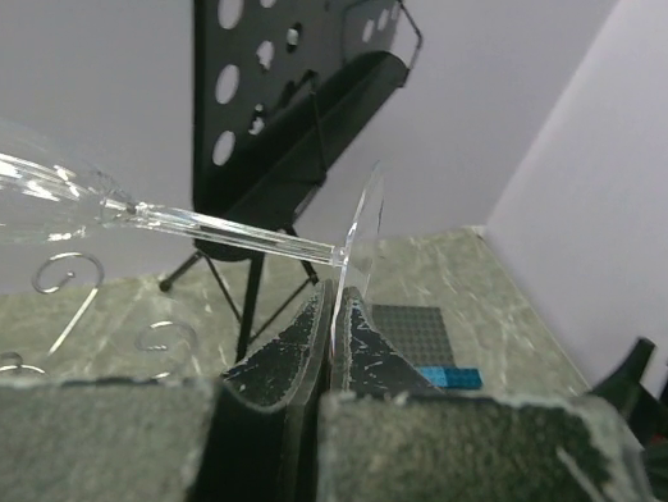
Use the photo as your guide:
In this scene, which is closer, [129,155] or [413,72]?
[129,155]

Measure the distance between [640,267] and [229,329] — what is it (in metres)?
0.679

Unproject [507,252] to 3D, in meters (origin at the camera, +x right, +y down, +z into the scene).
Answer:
(0.379, 0.004, 1.075)

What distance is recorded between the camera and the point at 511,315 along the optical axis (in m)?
0.958

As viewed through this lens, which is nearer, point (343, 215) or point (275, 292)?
point (275, 292)

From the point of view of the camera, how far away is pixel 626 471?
0.031 metres

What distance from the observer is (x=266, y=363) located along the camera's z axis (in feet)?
0.293

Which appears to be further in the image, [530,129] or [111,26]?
[530,129]

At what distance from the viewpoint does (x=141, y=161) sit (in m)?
0.703

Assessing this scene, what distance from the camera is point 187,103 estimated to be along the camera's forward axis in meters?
0.668

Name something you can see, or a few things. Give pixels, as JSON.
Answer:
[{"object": "wine glass", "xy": [223, 229]}]

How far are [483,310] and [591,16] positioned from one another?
0.543m

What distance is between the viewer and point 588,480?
30 mm

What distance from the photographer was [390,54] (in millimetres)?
592

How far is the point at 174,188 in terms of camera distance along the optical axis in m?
0.758

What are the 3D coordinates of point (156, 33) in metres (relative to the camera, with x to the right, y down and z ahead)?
(-0.208, -0.255, 0.589)

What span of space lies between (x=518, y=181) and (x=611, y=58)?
0.294 m

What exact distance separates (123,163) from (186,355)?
290 millimetres
